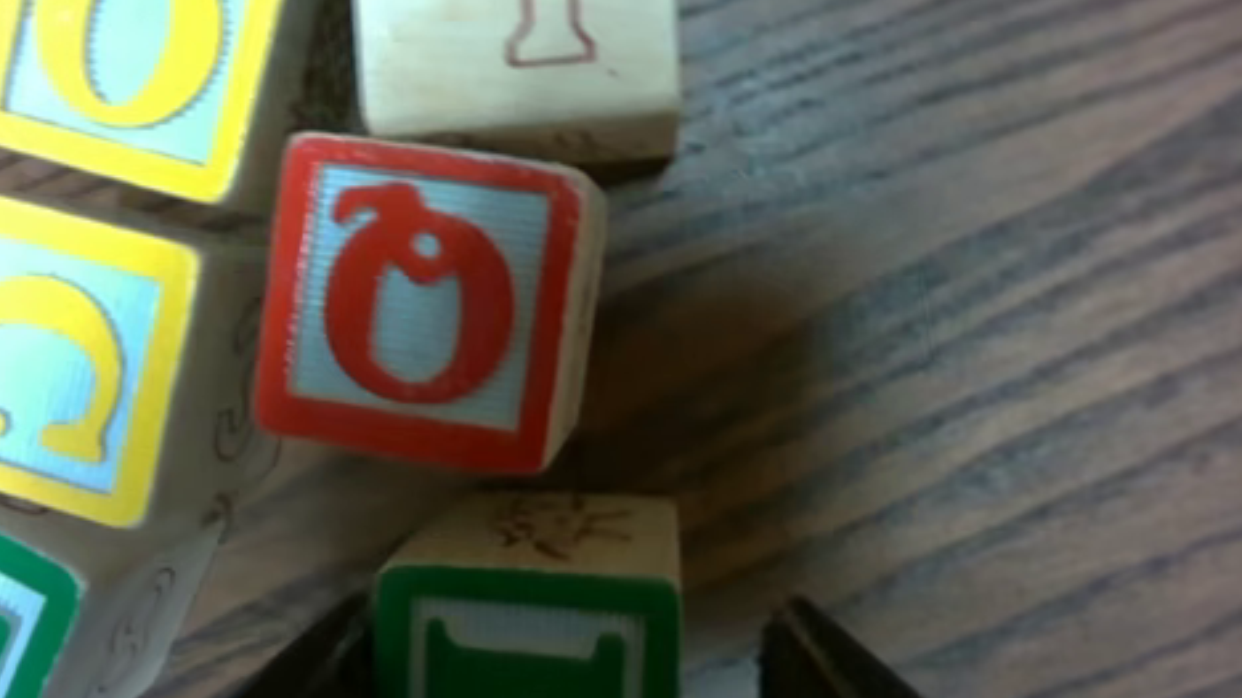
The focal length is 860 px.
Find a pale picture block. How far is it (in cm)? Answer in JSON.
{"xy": [529, 593], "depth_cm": 7.9}
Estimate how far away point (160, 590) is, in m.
0.105
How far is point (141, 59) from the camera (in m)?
0.084
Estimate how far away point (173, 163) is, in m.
0.084
